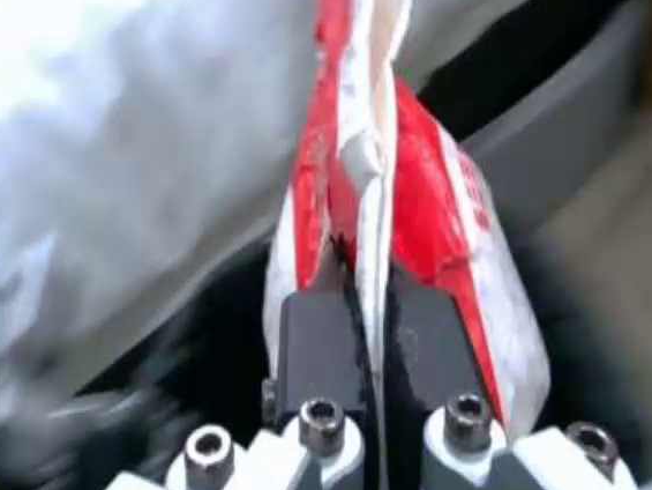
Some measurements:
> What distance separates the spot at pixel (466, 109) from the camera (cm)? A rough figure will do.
90 cm
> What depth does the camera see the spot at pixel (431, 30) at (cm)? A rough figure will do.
75 cm
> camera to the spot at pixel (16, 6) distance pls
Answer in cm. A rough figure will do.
45 cm
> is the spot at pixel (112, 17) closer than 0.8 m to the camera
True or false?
true
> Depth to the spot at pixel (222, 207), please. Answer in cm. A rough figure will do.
58 cm
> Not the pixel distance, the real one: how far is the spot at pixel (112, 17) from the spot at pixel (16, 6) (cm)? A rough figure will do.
8 cm
